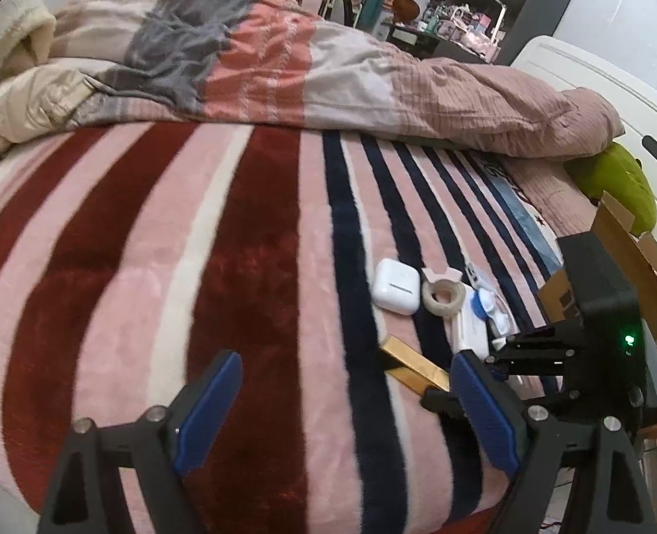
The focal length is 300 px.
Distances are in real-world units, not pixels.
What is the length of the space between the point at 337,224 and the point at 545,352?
0.723 feet

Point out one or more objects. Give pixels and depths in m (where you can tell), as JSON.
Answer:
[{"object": "bunched duvet", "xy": [301, 72], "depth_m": 0.386}, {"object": "green plush", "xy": [622, 187]}, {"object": "cardboard box", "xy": [637, 264]}]

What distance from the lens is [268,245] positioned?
0.812ft

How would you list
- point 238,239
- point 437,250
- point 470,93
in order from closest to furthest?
1. point 238,239
2. point 437,250
3. point 470,93

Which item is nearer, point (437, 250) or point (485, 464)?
point (485, 464)

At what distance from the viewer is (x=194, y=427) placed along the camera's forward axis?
0.225ft

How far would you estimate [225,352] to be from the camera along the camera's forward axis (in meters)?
0.106

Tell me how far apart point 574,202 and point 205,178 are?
70.9 centimetres

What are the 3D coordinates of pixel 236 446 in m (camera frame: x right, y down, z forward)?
(-0.054, 0.101, 0.139)

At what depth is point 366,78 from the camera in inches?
16.36

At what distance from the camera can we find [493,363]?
0.189 m

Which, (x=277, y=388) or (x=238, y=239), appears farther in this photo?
(x=238, y=239)

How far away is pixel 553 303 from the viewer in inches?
11.77

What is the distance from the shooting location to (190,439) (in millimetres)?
64

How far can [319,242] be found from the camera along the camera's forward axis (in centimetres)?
26.8

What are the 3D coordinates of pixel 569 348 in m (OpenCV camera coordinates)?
(0.165, 0.056, 0.146)

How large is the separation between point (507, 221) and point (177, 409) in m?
0.528

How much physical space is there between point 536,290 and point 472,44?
154.4 cm
